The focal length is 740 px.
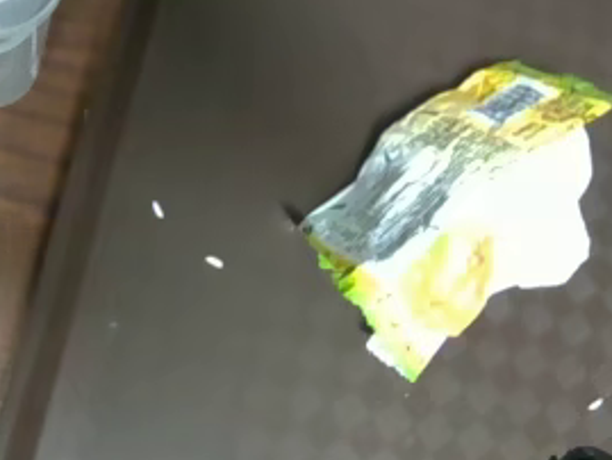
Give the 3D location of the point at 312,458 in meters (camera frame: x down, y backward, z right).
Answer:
(0.085, -0.278, 0.002)

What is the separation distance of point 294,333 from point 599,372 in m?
0.13

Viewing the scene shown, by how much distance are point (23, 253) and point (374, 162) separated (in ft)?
0.45

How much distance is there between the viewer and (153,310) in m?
0.27

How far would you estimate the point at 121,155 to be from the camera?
272mm

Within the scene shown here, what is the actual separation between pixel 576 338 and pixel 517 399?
0.122ft

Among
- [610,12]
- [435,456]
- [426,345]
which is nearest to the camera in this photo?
[426,345]

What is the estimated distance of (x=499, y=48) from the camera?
33.1 centimetres

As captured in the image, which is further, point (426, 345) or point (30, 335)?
point (426, 345)

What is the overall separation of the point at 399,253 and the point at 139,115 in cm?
10.9

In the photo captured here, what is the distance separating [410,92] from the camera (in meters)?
0.32

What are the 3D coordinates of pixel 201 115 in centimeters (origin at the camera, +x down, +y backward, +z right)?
(-4.5, -28.4, -4.1)

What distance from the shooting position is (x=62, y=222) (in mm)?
261

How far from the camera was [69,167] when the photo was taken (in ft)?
0.88

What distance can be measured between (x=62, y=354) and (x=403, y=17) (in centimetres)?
19.5

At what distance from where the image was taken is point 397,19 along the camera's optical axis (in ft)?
1.04

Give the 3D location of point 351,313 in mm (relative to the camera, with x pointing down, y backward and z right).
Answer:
(32, -291, 16)

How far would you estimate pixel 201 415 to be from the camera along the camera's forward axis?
0.875 feet

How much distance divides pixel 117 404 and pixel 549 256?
168mm

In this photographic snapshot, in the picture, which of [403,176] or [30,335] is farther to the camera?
[403,176]

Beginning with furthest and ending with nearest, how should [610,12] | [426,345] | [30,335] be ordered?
[610,12], [426,345], [30,335]

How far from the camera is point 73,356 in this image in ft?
0.84

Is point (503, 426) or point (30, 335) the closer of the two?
point (30, 335)
